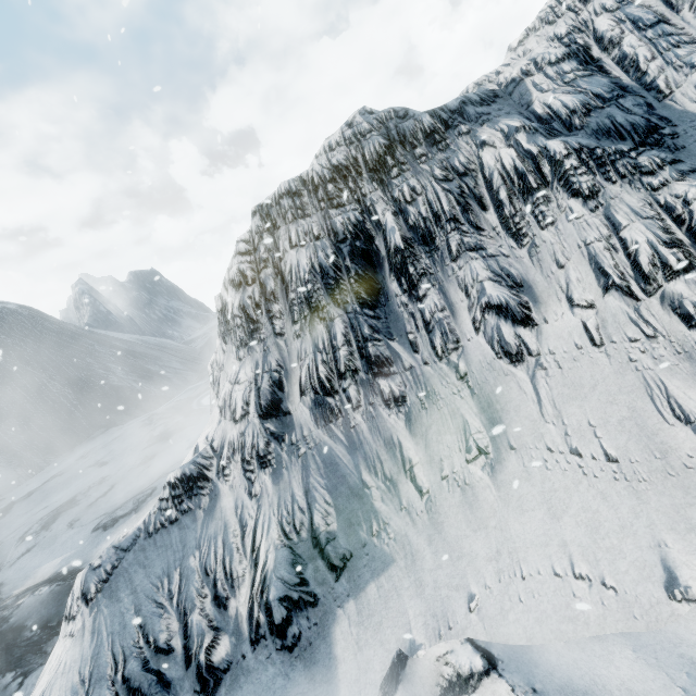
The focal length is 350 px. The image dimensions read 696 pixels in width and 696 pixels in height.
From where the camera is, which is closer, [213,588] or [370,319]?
[213,588]

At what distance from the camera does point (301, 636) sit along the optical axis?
3.28m

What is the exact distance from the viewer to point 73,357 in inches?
875

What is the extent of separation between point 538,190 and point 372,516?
4664 mm

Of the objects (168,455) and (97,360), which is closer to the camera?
(168,455)

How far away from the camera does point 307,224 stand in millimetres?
5805

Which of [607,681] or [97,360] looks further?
[97,360]

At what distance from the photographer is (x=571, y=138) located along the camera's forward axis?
467 cm

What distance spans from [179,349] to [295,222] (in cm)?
3184

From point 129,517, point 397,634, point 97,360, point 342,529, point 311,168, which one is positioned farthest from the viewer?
point 97,360

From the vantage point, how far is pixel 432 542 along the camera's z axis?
137 inches

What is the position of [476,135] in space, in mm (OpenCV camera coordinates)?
(2105, -3472, 5684)

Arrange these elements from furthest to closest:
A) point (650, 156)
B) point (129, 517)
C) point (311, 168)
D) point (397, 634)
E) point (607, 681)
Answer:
point (129, 517), point (311, 168), point (650, 156), point (397, 634), point (607, 681)

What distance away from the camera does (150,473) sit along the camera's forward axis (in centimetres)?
1036

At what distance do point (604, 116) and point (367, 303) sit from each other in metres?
4.38

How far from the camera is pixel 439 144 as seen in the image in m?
5.73

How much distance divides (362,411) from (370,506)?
117cm

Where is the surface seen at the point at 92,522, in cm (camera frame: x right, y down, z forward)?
(-626, 429, 855)

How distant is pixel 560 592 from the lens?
2.73 meters

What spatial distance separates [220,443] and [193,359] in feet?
93.8

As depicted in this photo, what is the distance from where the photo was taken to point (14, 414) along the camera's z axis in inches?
725

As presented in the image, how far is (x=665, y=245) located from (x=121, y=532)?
10.2 m

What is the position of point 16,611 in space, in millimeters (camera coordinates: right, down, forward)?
(-5211, 4150, 5477)
